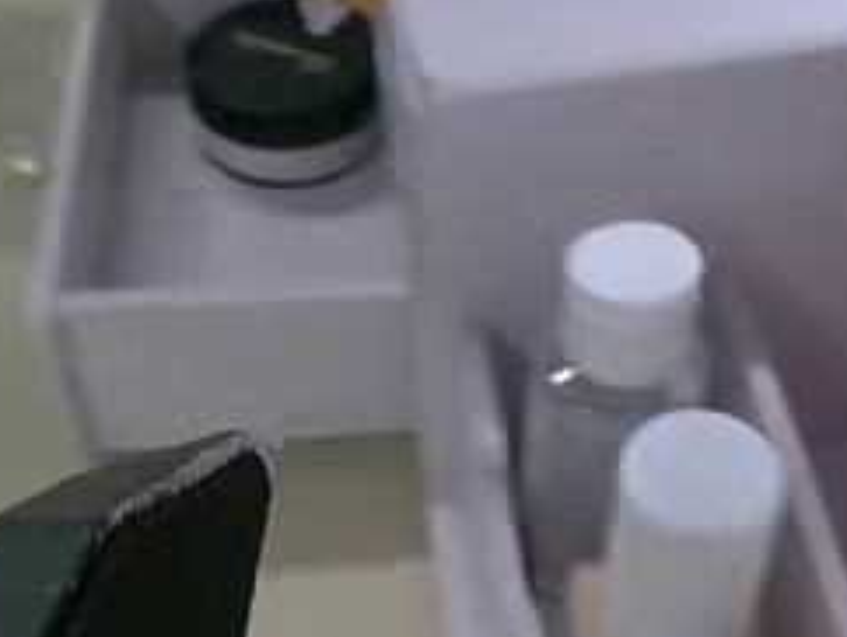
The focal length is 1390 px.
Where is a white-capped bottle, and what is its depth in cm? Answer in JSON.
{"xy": [624, 365], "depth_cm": 25.6}
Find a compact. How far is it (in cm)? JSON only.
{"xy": [281, 96], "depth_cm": 38.0}
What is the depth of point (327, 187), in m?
0.407
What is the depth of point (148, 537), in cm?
7.7
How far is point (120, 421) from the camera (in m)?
0.335
